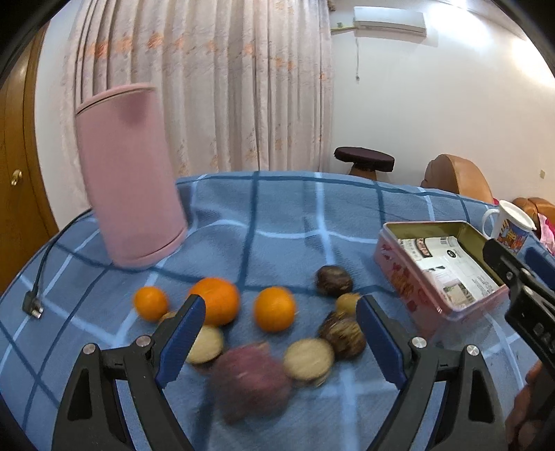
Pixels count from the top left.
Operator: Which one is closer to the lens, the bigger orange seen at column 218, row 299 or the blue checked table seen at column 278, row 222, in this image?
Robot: The bigger orange.
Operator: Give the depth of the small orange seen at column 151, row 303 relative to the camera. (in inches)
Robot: Approx. 6.5 inches.
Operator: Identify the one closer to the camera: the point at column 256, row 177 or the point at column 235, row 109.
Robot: The point at column 256, row 177.
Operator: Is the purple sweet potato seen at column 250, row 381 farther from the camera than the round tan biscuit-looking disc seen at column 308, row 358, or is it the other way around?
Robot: The round tan biscuit-looking disc.
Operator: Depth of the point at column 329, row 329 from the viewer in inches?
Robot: Approx. 6.0 inches.
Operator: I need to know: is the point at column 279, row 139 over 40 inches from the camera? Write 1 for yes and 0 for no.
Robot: 1
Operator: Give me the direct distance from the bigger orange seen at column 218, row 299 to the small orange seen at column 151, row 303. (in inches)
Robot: Approx. 2.7 inches.
